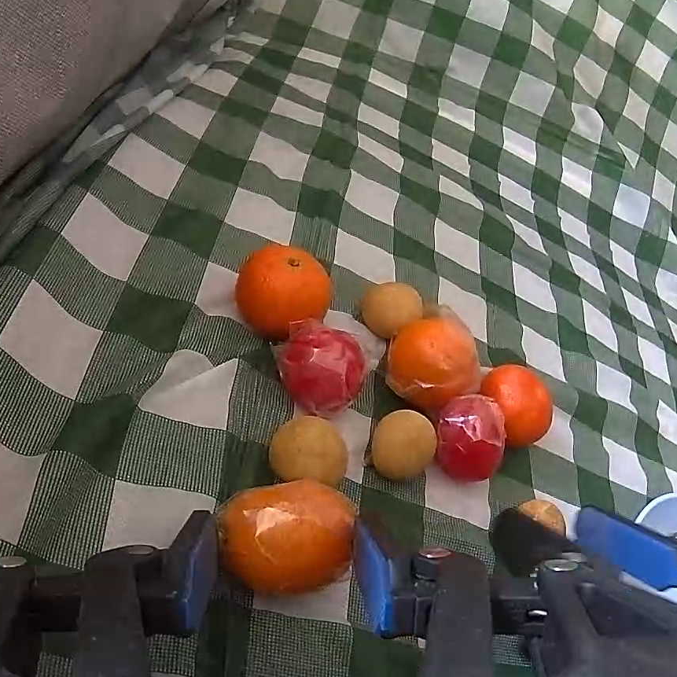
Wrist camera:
The real width of the orange fruit seen at 285,284 is roughly 0.037 m.
Measured in 3D, the distance from the orange fruit seen at 285,284 to the small tan fruit seen at 402,447 is 0.075 m.
The distance from the camera to the orange fruit seen at 285,284 is 0.218 m.
